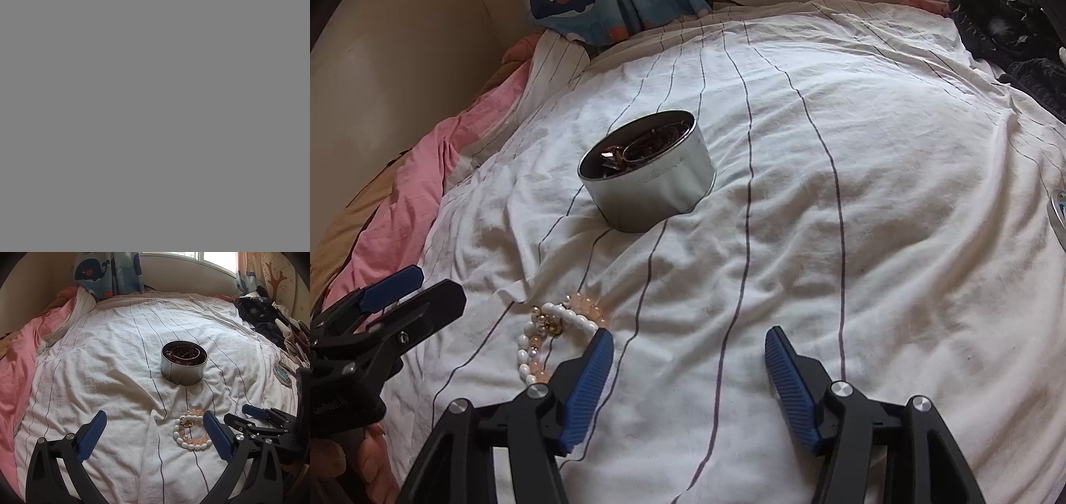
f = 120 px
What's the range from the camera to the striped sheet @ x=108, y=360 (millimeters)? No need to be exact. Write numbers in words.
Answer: two hundred thirty-three millimetres
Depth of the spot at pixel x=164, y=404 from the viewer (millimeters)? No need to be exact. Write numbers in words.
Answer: one hundred seventy-nine millimetres
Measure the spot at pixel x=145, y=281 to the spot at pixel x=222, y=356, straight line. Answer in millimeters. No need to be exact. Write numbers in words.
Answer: nine hundred thirty-one millimetres
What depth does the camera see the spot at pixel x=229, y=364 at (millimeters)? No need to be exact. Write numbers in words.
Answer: two hundred forty-nine millimetres
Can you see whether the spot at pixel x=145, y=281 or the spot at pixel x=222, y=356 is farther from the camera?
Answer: the spot at pixel x=145, y=281
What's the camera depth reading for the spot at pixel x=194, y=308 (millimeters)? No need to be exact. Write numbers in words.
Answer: six hundred twenty-two millimetres
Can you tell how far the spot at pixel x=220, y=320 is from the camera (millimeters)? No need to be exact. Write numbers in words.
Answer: five hundred thirty-three millimetres
